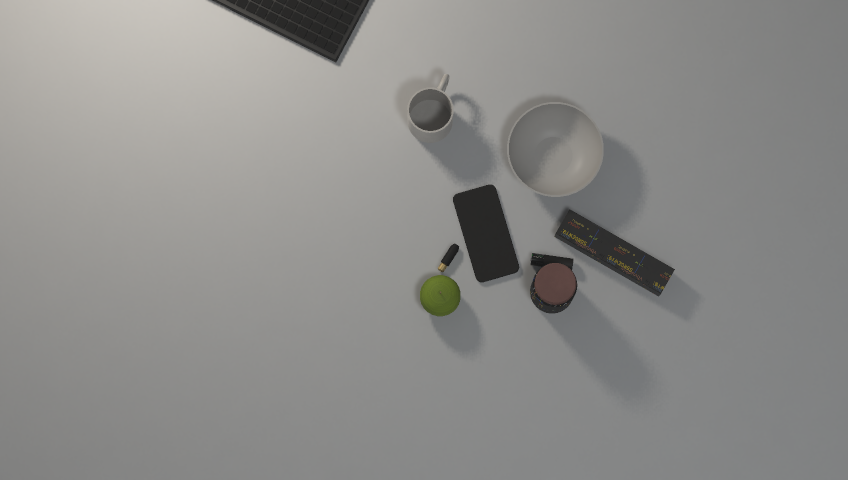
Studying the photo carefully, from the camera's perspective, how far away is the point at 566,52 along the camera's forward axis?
384.9 cm

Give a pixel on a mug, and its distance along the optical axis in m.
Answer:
(430, 113), 3.827 m

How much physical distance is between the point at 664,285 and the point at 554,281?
20.1cm

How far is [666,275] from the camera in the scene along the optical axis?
3.753m

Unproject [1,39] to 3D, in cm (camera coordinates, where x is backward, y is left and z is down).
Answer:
(-384.9, 71.9, -34.1)

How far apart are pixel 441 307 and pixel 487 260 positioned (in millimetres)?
125

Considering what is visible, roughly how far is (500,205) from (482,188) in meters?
0.042

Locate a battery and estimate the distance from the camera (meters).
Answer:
[548, 259], 3.772 meters

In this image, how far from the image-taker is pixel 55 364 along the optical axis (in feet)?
12.341

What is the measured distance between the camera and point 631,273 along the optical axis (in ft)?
12.315

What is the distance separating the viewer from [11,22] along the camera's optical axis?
3.854 m

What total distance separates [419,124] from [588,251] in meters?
0.359

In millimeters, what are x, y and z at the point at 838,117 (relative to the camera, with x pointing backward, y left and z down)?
(-3833, -703, -208)

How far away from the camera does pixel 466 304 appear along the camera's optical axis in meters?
3.780

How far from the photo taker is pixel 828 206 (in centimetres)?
380.9

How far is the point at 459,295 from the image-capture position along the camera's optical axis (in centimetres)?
373.8
